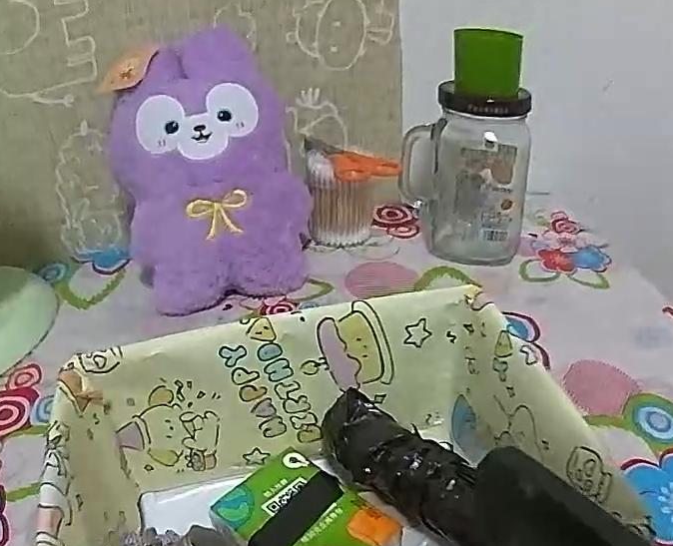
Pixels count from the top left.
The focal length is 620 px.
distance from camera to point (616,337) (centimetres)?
41.0 cm

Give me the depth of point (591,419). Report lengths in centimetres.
34.0 cm

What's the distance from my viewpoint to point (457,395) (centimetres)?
29.9 cm

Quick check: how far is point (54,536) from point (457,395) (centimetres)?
20.1 cm

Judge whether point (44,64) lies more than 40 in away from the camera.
no

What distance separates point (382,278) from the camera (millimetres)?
479 mm

